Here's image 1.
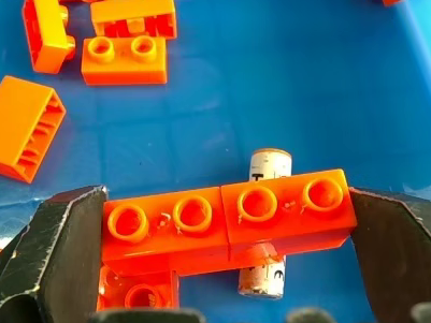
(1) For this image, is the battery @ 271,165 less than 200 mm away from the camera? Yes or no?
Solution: yes
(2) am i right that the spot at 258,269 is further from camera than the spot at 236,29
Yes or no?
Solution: no
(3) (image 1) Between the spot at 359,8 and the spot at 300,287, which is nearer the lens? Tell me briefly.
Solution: the spot at 300,287
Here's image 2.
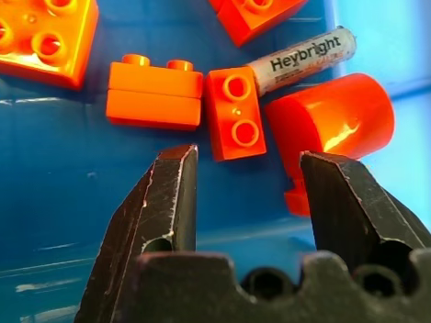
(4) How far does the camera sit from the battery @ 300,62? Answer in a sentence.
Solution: That's 139 mm.
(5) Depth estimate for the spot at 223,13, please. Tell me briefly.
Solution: Estimated at 141 mm.
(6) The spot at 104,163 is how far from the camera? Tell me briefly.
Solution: Somewhere near 132 mm.
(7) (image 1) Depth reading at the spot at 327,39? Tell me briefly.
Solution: Approximately 177 mm.
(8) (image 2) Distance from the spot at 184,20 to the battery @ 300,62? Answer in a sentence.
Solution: That's roughly 49 mm.
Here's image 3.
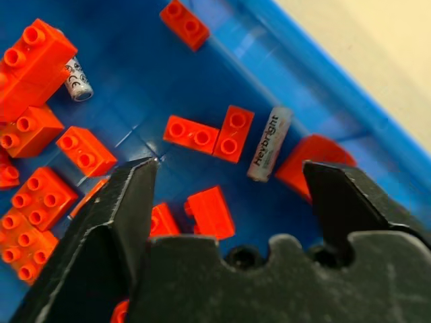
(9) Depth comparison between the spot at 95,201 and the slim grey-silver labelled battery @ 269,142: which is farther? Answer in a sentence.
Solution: That would be the slim grey-silver labelled battery @ 269,142.
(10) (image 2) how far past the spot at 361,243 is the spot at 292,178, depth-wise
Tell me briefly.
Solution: Approximately 72 mm.
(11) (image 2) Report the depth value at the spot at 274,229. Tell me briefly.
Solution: Approximately 142 mm.
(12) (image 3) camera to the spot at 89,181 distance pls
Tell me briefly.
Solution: 180 mm, roughly.
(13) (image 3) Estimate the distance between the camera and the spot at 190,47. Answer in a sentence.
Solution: It's 175 mm away.
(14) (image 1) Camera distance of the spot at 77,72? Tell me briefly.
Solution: Estimated at 165 mm.
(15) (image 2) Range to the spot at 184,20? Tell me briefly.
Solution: About 145 mm.
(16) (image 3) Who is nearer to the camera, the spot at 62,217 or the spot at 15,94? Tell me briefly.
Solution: The spot at 15,94, by the look of it.
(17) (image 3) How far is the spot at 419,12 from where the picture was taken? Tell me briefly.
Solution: Close to 167 mm.
